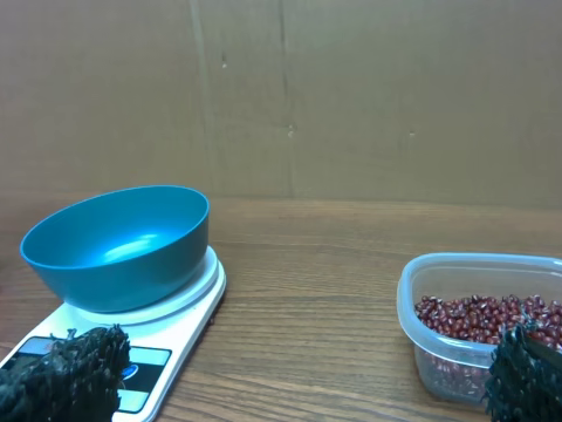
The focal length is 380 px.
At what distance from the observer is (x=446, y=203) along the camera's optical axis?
586 mm

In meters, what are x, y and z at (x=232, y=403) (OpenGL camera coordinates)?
(-0.037, -0.150, -0.300)

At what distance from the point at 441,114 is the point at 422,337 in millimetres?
395

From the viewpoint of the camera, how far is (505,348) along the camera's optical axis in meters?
0.087

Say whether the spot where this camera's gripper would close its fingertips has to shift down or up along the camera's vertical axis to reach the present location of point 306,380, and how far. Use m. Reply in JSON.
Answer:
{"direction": "down", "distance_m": 0.105}

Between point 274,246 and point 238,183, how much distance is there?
0.204 meters

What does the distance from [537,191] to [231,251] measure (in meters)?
0.460

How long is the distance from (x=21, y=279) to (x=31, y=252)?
18.2 cm

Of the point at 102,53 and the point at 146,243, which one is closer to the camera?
the point at 146,243

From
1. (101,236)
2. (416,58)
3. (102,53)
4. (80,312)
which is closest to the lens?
(80,312)

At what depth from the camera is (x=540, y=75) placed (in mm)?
481

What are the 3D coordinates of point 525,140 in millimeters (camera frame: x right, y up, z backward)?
(352, 102, -518)

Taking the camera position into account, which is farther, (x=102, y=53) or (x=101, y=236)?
(x=102, y=53)

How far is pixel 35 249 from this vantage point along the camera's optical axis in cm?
36.7

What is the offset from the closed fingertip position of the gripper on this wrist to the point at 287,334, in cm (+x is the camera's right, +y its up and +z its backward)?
(-0.1, -8.3, -26.6)

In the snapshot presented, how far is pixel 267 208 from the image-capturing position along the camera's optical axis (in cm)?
62.7

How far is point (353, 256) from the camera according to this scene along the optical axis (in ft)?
1.553

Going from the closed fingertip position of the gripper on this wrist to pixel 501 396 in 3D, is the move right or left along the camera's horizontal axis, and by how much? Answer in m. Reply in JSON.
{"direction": "right", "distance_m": 0.046}

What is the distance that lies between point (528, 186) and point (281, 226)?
0.377 m

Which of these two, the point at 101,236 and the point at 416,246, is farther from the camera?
the point at 416,246

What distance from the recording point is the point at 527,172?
0.534m

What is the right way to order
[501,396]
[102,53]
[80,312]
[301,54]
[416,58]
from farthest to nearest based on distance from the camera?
[102,53] → [301,54] → [416,58] → [80,312] → [501,396]

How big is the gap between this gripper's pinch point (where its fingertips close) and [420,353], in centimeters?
21.0

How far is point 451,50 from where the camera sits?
19.82 inches

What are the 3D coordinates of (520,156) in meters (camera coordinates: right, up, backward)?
(0.351, 0.080, -0.528)

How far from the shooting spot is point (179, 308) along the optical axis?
363mm

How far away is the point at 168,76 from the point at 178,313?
427 mm
